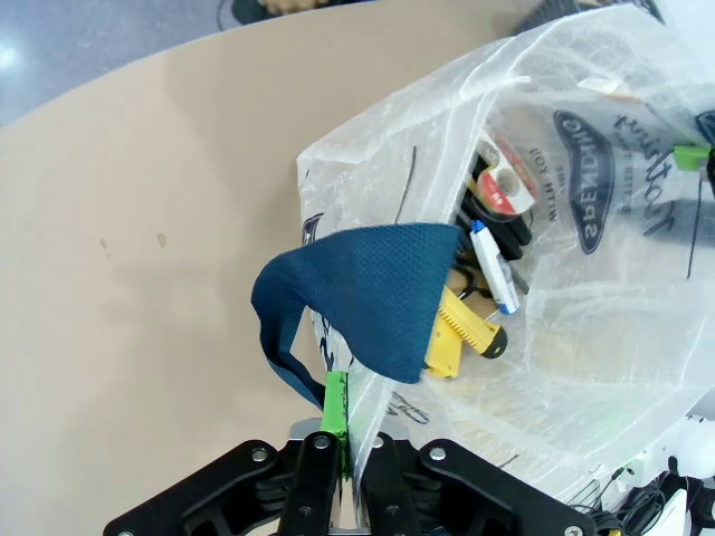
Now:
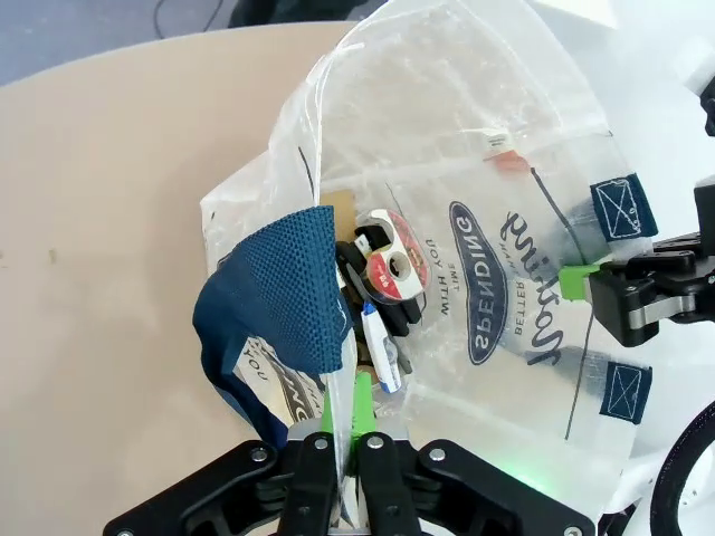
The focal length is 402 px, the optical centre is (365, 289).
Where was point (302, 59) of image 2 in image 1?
[390, 23]
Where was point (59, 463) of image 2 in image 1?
[165, 435]
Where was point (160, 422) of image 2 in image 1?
[276, 384]
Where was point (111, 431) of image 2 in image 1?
[223, 397]
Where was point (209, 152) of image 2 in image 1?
[312, 113]
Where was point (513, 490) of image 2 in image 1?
on the gripper
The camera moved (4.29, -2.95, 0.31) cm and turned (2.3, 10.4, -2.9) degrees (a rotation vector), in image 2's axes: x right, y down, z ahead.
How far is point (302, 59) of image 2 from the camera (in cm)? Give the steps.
Match in image 1: (390, 23)
Lens distortion: too large to triangulate
Estimated depth ≈ 40.9 cm
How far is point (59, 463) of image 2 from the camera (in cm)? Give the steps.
Match in image 1: (165, 435)
Lens distortion: too large to triangulate
Estimated depth ≈ 28.6 cm
